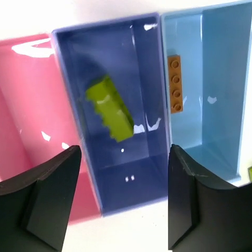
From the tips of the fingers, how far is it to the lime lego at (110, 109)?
5.5 cm
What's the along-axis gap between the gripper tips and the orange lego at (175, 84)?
9.5 cm
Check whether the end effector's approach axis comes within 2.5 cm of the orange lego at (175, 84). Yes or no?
no
